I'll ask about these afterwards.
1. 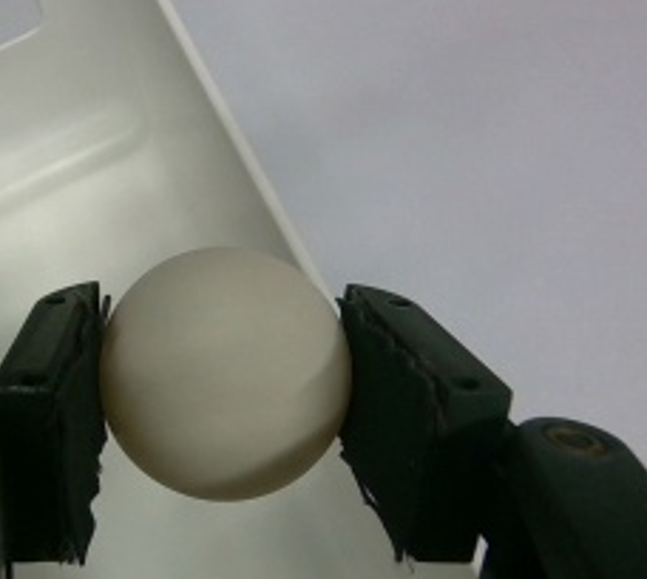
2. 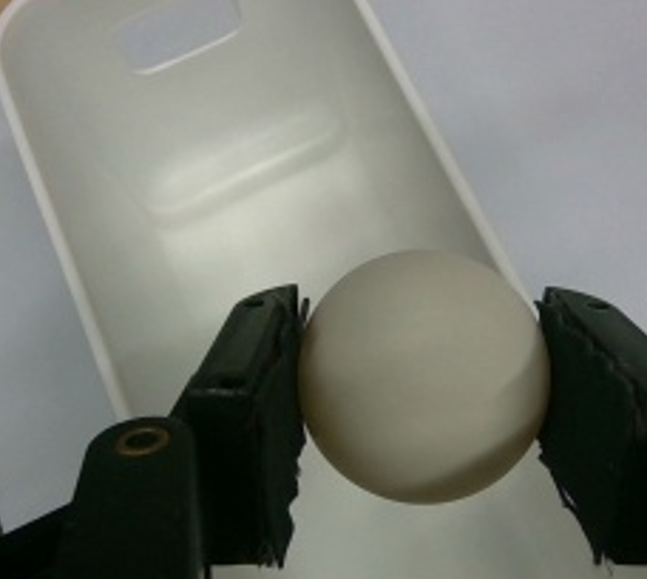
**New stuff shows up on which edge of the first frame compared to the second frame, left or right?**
right

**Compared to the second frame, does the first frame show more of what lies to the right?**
yes

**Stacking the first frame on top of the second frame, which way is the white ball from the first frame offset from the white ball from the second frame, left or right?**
left

